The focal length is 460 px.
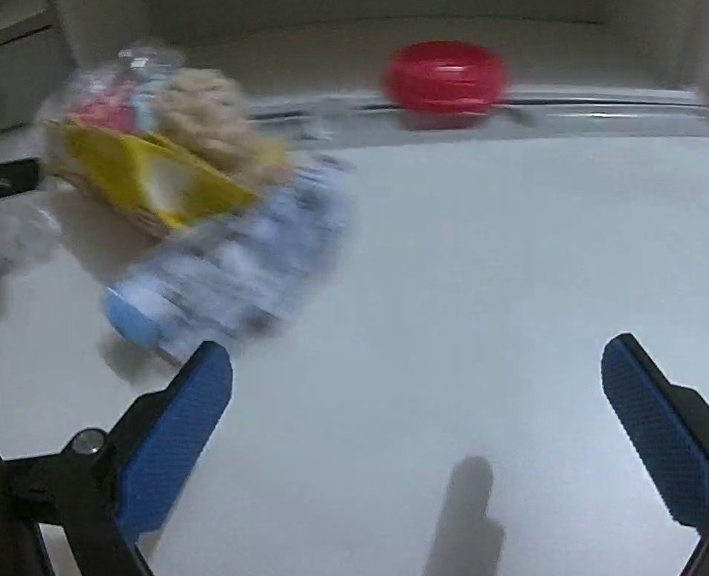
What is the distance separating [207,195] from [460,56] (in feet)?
0.63

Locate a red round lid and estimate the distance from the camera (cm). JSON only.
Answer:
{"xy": [446, 77], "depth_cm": 26.0}

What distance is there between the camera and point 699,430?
61mm

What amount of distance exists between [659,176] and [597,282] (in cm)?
10.1

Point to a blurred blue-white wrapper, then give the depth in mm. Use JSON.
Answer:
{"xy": [237, 266], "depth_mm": 180}

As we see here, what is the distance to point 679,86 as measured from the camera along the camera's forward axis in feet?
0.90

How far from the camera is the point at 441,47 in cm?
27.4

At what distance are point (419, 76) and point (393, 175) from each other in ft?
0.25

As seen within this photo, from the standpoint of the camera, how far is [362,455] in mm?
149

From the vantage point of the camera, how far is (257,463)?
0.492 feet

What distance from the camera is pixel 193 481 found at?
0.15m

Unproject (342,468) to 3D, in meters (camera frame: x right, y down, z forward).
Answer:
(-0.005, 0.061, 0.147)

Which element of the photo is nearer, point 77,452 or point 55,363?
point 77,452

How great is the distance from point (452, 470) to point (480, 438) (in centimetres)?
1.5

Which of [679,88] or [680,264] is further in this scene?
[679,88]

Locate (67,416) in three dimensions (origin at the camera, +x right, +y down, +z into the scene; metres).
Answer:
(-0.123, 0.058, 0.161)

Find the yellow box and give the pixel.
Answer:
[148, 177]

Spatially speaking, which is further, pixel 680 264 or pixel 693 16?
pixel 693 16

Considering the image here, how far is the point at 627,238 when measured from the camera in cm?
19.3

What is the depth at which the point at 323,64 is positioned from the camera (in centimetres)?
31.9
